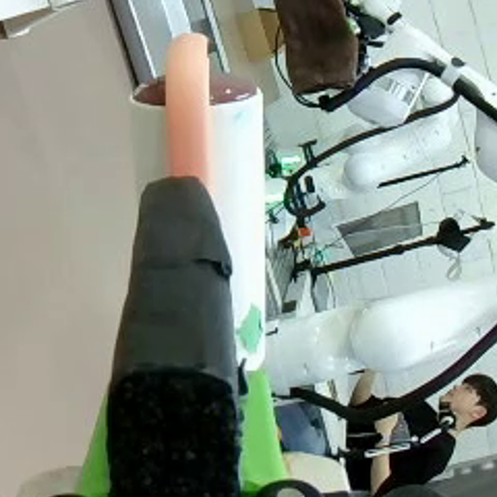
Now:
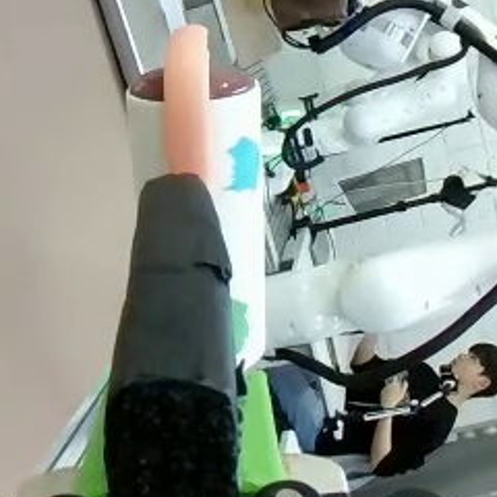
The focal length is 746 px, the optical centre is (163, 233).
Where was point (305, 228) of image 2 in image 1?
[306, 271]
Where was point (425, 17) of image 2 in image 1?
[425, 75]
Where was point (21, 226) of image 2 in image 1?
[84, 281]
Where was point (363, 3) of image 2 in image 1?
[369, 64]
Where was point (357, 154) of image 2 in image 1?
[356, 199]
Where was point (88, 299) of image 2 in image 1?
hidden
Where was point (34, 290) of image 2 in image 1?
[95, 338]
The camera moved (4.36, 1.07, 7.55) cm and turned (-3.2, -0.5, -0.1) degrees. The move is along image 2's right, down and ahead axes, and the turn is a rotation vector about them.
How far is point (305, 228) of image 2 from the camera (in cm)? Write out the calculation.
Same point in image 1: (306, 271)
Lens distortion: small
Corrected for the turn = (306, 271) rotated by (3.2, 0.5, 0.1) degrees = (313, 230)
Disparity in x = 313 − 305 = 8 px, too small to triangulate
Depth by eye ≈ 288.0 cm
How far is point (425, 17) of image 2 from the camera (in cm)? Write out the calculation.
Same point in image 1: (425, 75)
Lens distortion: too large to triangulate
Depth by eye ≈ 112.5 cm
